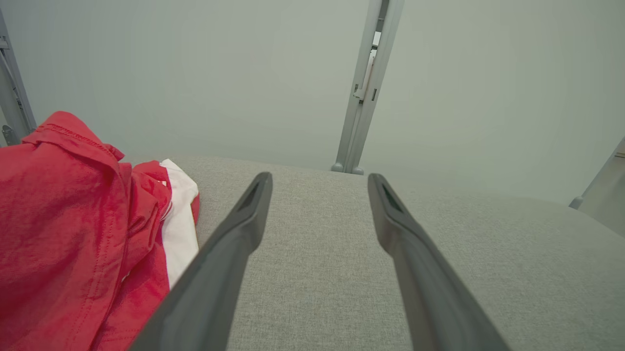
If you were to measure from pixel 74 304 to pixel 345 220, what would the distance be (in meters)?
0.293

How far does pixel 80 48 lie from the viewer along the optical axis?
631 millimetres

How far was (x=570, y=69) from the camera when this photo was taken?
0.675 meters

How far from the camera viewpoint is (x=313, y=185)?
430 mm

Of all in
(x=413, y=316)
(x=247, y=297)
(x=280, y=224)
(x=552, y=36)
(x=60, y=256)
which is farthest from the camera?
(x=552, y=36)

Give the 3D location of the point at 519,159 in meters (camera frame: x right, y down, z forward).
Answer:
(0.731, -0.028, 0.819)

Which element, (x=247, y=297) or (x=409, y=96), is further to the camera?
(x=409, y=96)

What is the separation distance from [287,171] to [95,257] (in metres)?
0.315

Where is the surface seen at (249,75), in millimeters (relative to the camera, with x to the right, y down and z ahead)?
(-177, -266, 685)

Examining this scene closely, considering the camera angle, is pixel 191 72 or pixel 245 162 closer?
pixel 245 162

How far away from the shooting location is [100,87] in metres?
0.687

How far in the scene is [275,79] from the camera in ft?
2.271

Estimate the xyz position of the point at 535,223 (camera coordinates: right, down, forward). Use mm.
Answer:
(422, 105, 433)

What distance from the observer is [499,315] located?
247mm

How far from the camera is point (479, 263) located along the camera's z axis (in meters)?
0.308

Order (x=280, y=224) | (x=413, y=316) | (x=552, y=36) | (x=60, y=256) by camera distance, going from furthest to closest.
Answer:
1. (x=552, y=36)
2. (x=280, y=224)
3. (x=60, y=256)
4. (x=413, y=316)

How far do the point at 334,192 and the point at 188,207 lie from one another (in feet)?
0.740

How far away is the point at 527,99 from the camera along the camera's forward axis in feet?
2.354

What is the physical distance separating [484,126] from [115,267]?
0.941 m

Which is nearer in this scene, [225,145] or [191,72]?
[191,72]

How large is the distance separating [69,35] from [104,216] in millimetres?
760

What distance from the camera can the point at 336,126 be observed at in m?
0.765

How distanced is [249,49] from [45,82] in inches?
24.82
